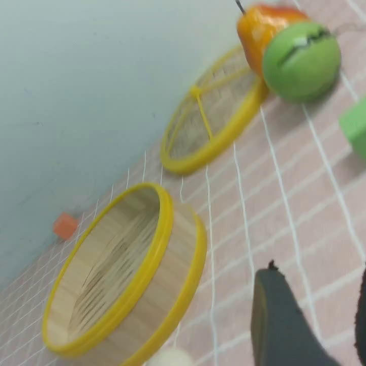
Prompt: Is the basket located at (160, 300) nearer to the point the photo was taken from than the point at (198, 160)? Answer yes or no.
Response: yes

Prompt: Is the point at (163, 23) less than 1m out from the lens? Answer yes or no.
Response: yes

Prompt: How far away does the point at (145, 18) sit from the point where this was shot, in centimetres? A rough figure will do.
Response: roughly 70cm

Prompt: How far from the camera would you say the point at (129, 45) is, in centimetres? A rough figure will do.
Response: roughly 72cm

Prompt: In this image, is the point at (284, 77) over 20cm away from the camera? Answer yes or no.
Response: yes

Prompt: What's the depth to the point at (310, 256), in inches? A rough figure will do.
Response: roughly 15in

